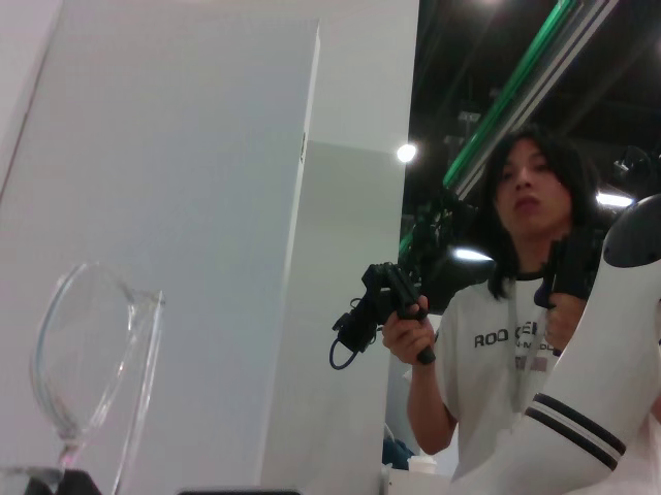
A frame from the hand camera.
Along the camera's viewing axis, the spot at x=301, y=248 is 192.7 cm out.
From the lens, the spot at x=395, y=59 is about 219.4 cm away.
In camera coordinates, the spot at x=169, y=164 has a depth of 83.5 cm.
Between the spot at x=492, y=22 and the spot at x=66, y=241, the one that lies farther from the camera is the spot at x=492, y=22.
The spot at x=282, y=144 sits 86.8 cm from the camera.
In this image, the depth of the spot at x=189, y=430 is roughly 72.1 cm.
